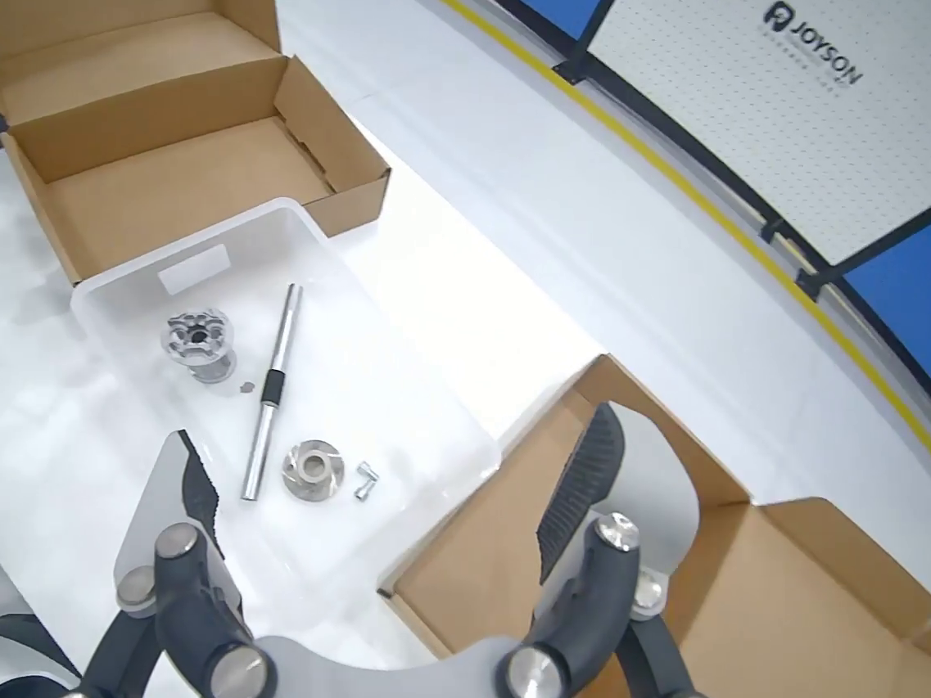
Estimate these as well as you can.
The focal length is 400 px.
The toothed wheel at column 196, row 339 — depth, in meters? Estimated at 0.331 meters.
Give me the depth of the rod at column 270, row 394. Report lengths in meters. Its depth is about 0.353 meters.
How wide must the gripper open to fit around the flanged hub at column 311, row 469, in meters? 0.054 meters or so.
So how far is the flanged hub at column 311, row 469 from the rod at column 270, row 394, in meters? Roughly 0.077 meters.
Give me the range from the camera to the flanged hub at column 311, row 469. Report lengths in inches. I'd say 13.7 inches.
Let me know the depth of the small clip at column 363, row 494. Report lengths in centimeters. 35.4 centimeters or so.
